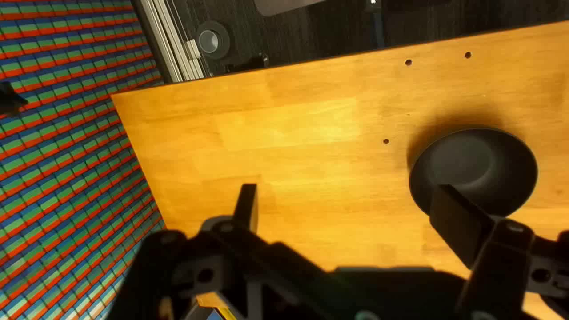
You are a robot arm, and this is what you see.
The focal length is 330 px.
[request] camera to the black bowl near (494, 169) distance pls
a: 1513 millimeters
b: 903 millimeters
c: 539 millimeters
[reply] c
